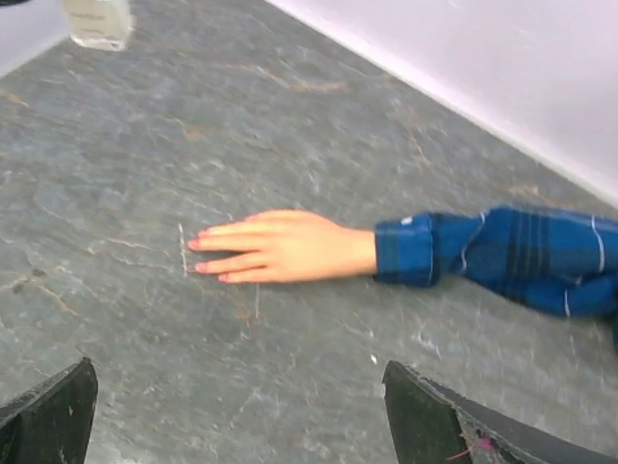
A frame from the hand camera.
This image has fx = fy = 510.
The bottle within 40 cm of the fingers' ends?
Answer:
yep
